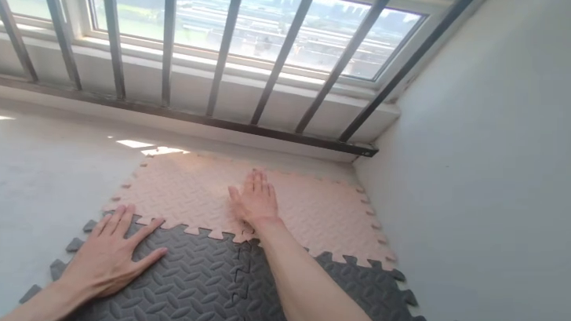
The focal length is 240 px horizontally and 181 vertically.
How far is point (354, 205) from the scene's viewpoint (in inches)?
25.83

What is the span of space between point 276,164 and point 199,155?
0.219m

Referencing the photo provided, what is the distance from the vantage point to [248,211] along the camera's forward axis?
1.497 ft

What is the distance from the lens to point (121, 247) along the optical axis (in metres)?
0.330

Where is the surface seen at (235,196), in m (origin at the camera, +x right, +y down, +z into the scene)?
(-0.105, 0.102, 0.508)

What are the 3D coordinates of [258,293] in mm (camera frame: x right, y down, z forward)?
(-42, 277, 380)

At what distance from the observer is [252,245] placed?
0.452 meters

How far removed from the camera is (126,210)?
0.406 meters

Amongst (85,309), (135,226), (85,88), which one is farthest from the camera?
(85,88)

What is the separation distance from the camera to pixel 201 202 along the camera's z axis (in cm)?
49.3

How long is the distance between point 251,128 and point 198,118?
0.494ft

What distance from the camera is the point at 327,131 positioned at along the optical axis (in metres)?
0.743

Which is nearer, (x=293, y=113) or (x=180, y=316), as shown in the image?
(x=180, y=316)

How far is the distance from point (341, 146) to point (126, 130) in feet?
2.049

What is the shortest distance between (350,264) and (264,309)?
0.670 feet

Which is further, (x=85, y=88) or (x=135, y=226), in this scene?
(x=85, y=88)

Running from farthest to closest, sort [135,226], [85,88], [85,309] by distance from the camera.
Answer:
[85,88] → [135,226] → [85,309]

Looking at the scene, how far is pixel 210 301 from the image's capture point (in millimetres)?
339

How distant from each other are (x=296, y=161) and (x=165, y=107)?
422mm

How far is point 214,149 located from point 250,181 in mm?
203

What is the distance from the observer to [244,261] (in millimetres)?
418

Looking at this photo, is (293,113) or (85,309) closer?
(85,309)

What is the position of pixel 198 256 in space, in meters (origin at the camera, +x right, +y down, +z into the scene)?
(-0.148, 0.220, 0.391)
